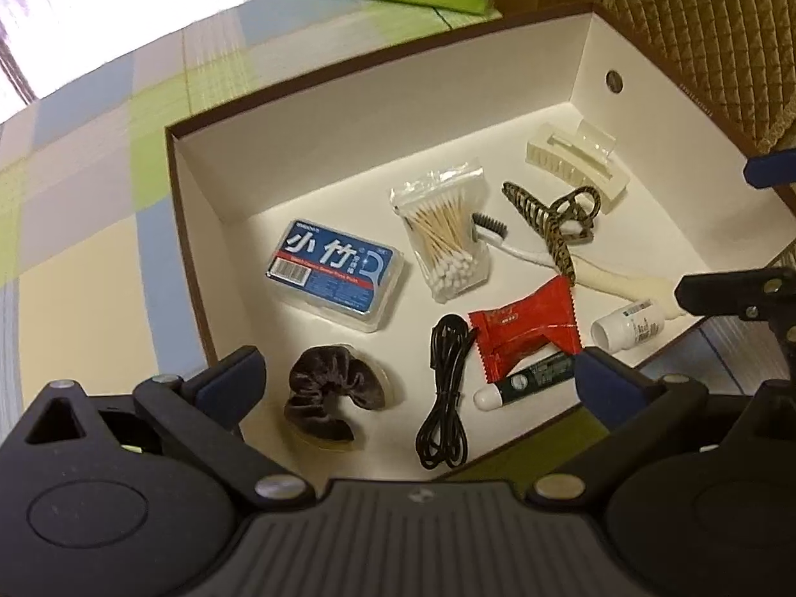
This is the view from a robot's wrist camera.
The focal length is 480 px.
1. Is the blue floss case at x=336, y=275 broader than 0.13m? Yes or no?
No.
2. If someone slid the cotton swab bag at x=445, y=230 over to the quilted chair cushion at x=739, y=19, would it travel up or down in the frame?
Up.
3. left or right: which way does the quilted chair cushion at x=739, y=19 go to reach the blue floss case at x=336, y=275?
Left.
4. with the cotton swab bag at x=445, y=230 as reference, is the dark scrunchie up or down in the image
Down.
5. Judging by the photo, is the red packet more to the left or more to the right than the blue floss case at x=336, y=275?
Right.
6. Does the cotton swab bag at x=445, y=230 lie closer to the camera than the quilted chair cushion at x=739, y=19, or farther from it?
Closer.
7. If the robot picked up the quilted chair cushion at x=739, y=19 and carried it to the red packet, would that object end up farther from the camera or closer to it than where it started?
Closer.
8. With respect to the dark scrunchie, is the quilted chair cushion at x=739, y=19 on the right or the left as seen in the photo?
Right.
